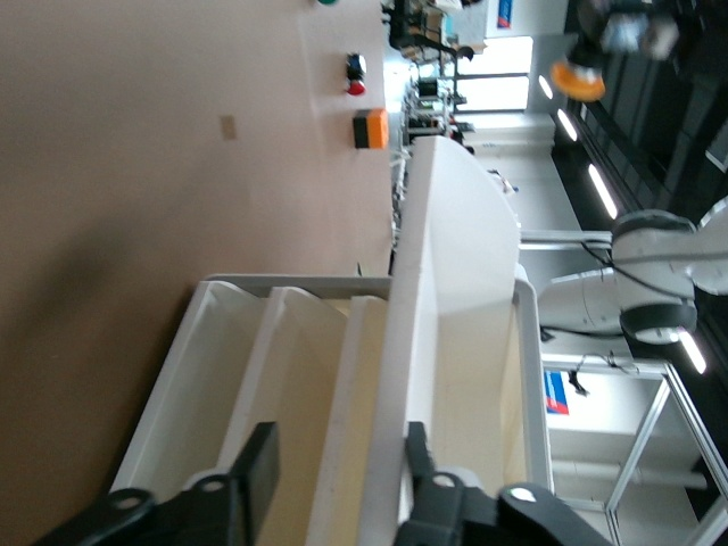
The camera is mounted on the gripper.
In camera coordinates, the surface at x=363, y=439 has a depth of 32.0 cm.
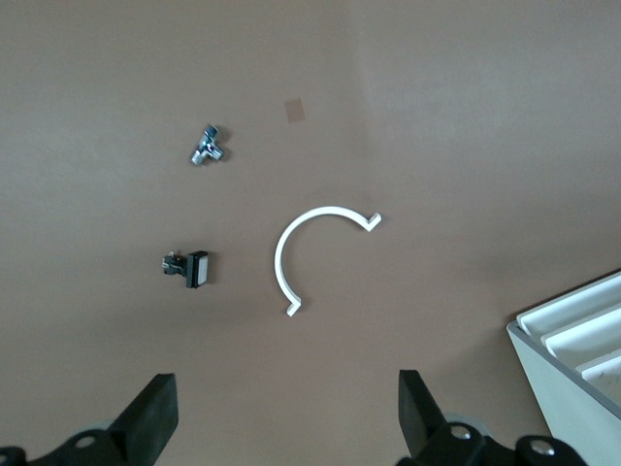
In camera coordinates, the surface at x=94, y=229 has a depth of 56.0 cm.
